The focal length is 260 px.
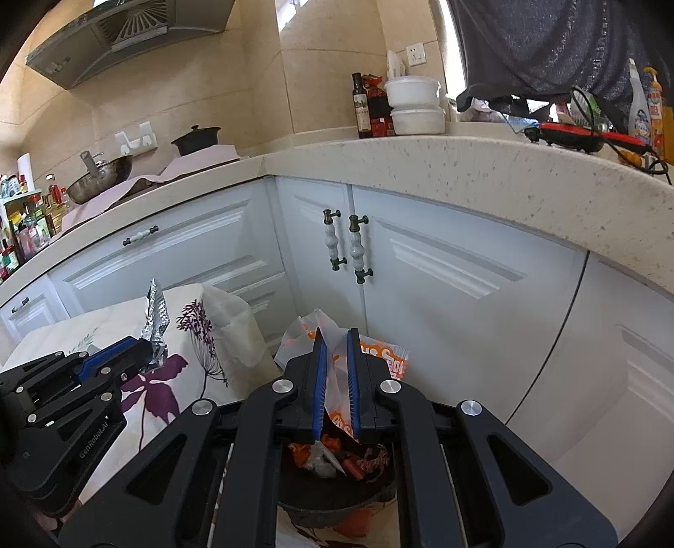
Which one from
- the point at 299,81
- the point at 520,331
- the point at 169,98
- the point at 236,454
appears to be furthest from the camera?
the point at 169,98

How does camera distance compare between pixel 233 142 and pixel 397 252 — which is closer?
pixel 397 252

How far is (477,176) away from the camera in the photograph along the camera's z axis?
6.80 inches

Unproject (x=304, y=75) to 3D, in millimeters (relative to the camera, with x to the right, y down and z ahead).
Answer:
(-112, -645, 671)

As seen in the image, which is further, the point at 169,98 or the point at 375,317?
the point at 169,98

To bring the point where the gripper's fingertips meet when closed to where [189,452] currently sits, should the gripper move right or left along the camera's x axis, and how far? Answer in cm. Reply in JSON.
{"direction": "left", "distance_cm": 3.9}

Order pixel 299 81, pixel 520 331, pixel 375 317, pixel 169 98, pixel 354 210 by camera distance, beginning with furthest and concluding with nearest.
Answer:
pixel 169 98 → pixel 299 81 → pixel 375 317 → pixel 354 210 → pixel 520 331

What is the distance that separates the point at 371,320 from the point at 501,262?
1.049ft

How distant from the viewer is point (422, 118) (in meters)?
0.646

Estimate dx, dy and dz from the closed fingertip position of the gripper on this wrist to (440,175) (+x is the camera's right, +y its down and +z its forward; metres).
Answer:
(0.089, -0.121, 0.075)

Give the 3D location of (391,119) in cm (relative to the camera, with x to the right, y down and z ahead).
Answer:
(17.8, -50.8, 75.0)

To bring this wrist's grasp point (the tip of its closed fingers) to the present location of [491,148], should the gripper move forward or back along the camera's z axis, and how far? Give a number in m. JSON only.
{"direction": "forward", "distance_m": 0.020}

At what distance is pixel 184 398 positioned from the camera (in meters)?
0.225

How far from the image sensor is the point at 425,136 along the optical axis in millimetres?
203

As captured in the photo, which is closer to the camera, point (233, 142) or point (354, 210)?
point (354, 210)

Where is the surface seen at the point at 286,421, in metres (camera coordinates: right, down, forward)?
(-0.015, 0.044, 0.067)

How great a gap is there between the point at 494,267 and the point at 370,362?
19.3cm

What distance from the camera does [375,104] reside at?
0.719m

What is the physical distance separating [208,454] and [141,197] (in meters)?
0.706

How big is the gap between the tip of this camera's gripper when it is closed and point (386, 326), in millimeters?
343

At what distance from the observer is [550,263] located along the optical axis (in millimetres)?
164

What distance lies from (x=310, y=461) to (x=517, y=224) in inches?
18.29

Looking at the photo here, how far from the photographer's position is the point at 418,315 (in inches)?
14.20

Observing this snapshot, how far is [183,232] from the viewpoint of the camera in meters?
0.627

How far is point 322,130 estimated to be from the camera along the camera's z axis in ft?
2.535

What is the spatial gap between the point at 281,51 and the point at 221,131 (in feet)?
1.816

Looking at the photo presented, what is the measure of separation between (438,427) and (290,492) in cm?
43.8
